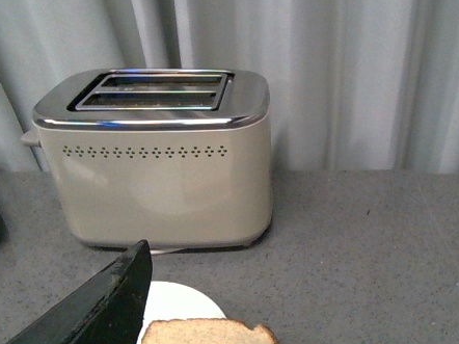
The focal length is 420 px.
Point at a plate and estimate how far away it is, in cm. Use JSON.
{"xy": [170, 299], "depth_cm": 43.3}
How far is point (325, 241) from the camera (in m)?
0.53
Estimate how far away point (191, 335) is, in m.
0.38
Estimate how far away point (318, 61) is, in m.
0.61
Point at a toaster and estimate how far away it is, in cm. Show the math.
Pixel: (159, 153)
Edge pixels: (47, 160), (270, 160)
Apparent size = 270 - 47 = 223 px
True size ~ 23.9 cm
Depth = focal length * true size / apparent size = 420 * 23.9 / 223 = 45.0 cm
